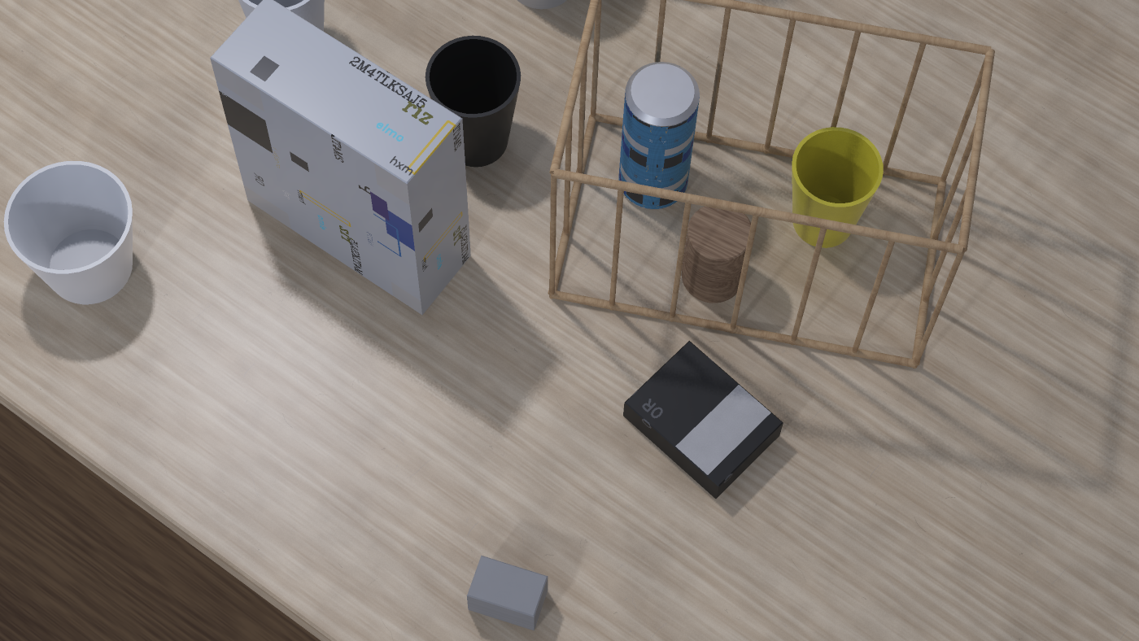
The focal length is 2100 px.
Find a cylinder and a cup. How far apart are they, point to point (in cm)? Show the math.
Cylinder: pixel (714, 254), depth ≈ 150.1 cm
Cup: pixel (477, 89), depth ≈ 160.2 cm
Gap across the image ≈ 21.7 cm
Depth gap = 160.2 - 150.1 = 10.1 cm
Distance = √(gap across the image² + depth gap²) = √(21.7² + 10.1²) = 23.9 cm
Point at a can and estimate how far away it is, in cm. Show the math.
Location: (658, 131)
Edges: (623, 120), (694, 130)
Apparent size = √((694 - 623)² + (130 - 120)²) = 72 px
Real size ≈ 5.1 cm
Distance = focal length · real size / apparent size = 2100 · 5.1 / 72 = 148.8 cm
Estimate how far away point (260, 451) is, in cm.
151.0
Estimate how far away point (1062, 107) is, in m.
1.641
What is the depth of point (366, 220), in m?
1.472
